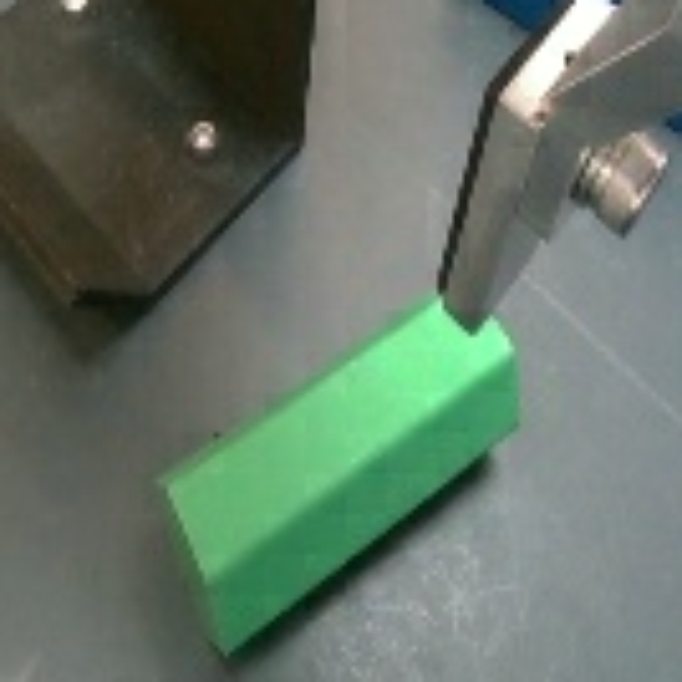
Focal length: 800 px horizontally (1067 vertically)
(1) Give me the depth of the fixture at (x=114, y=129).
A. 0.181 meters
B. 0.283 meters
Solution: B
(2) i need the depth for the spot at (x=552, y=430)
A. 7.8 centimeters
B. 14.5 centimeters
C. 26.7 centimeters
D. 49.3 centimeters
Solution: C
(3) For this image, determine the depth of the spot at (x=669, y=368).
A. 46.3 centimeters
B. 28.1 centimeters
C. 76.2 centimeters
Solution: B
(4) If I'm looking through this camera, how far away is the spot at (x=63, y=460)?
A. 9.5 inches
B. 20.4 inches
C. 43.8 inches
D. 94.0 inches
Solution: A
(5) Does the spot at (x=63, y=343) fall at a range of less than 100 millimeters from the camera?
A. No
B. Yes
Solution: A
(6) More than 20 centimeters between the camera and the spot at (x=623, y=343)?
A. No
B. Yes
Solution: B
